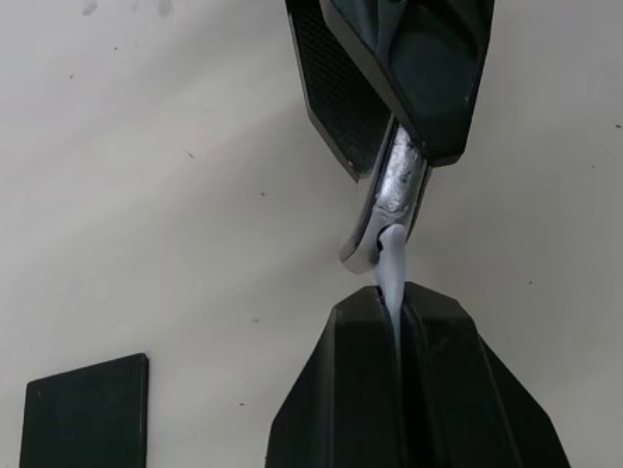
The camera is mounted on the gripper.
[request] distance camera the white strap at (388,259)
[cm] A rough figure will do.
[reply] 9 centimetres.
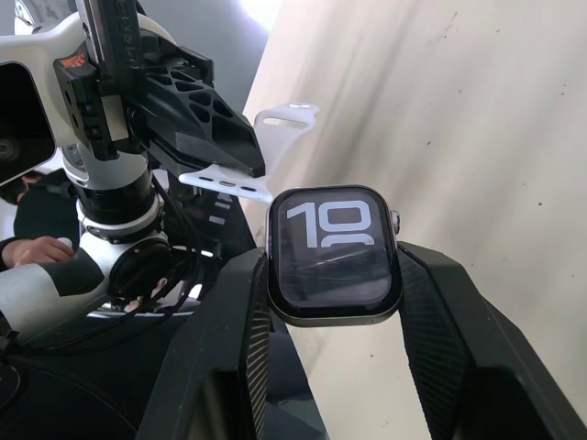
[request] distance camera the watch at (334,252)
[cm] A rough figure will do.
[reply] 9 centimetres.
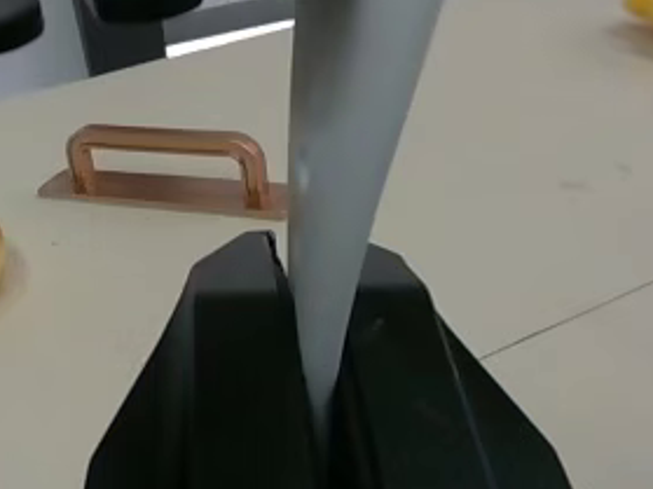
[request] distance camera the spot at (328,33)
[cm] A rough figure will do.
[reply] 6 centimetres.
